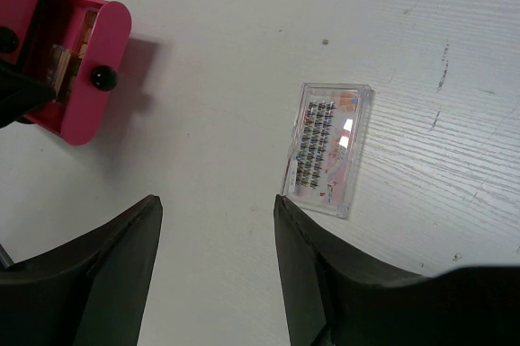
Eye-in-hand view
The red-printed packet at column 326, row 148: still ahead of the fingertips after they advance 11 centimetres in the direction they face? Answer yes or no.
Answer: Yes
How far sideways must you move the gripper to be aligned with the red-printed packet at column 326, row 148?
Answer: Right: 9.2 centimetres
